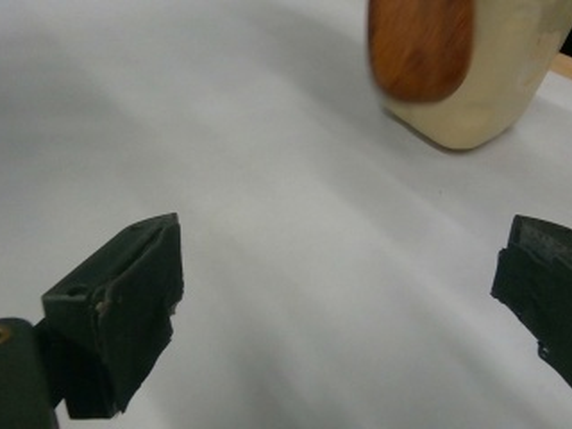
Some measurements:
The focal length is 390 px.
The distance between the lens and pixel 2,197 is 0.23 metres.
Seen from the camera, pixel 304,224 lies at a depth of 0.22 metres.
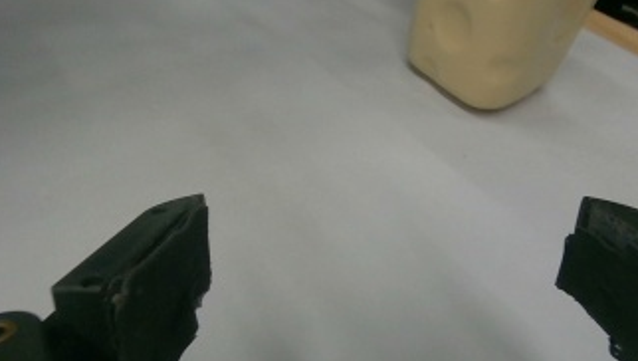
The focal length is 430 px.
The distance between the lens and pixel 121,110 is 0.25 metres.
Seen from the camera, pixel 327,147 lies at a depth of 0.24 metres.
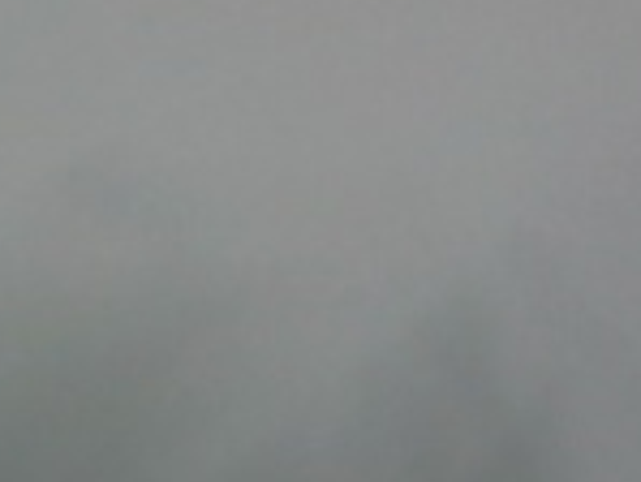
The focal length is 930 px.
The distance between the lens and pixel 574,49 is 0.21 metres.
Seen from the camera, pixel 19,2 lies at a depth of 0.18 metres.
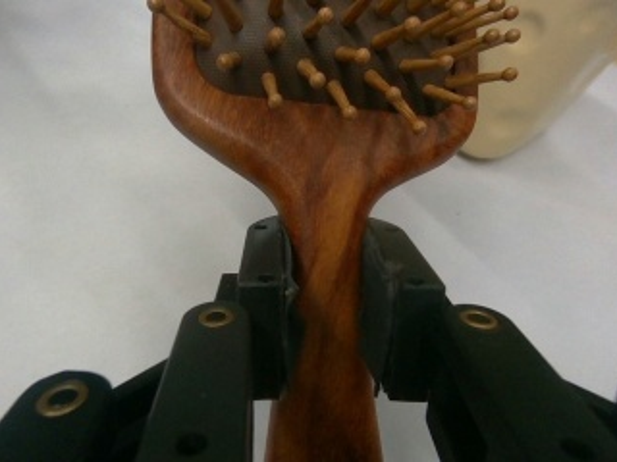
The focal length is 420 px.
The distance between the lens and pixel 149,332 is 0.17 metres.
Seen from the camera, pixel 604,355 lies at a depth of 0.20 metres.
